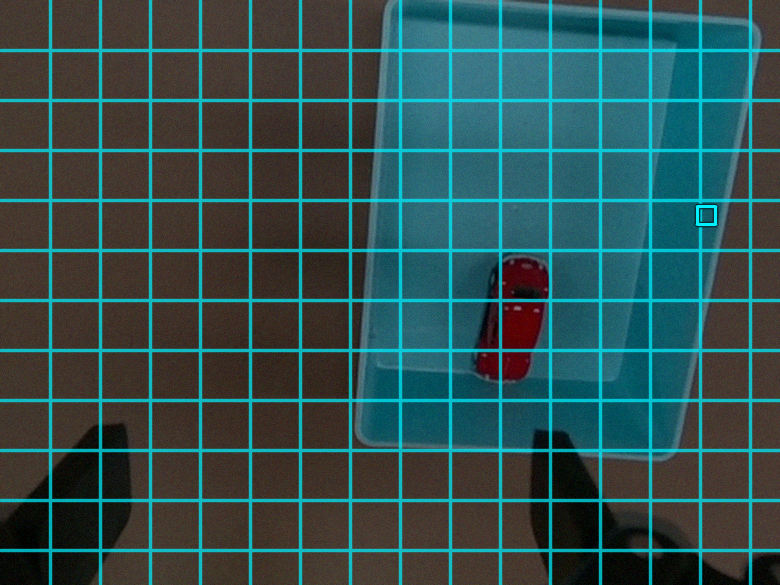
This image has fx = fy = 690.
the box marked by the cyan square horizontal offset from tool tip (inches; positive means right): +9.6
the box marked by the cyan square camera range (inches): 19.1
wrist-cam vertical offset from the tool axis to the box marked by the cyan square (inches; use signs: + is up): +0.4
